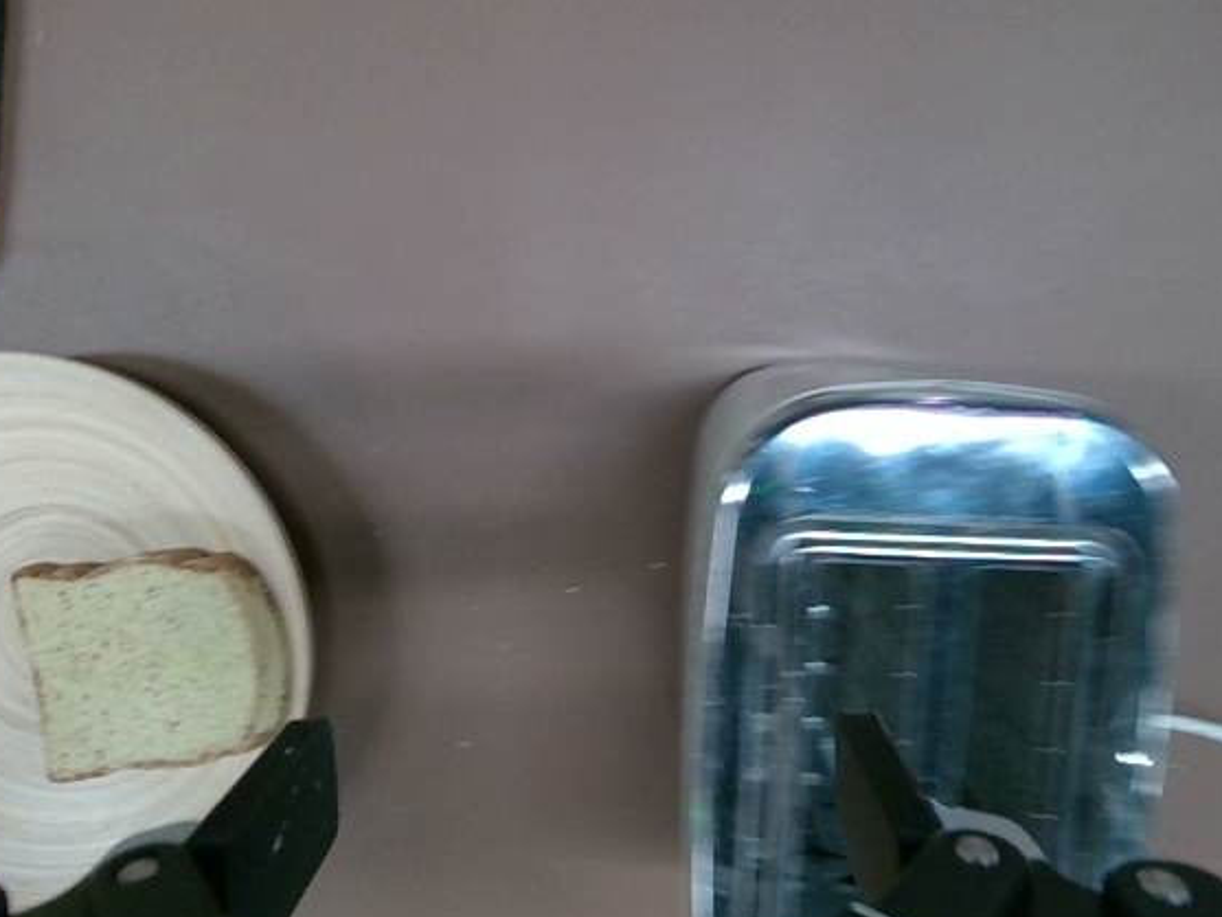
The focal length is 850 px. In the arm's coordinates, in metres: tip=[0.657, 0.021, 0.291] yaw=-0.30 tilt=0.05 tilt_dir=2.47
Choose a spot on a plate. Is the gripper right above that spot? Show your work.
Plate: pixel (62, 461)
Going straight down, the gripper lands at: (643, 477)
Offset right in the image ≈ -0.306 m
Offset up in the image ≈ 0.015 m
Image right, in the arm's axes = (cos(yaw), sin(yaw)) = (cos(-0.30), sin(-0.30)) = (0.955, -0.296)
Image up, in the arm's axes = (-sin(yaw), cos(yaw)) = (0.296, 0.955)
Move = offset right × image right + offset up × image up = -0.306 × (0.955, -0.296) + 0.015 × (0.296, 0.955) = (-0.288, 0.105) m
Target = tip + move = (0.657, 0.021) + (-0.288, 0.105) = (0.369, 0.126) m
Distance to move = √((-0.288)² + 0.105²) = 0.307 m
Lined up (within 0.02 m)? 0.307 ≥ 0.02, so no
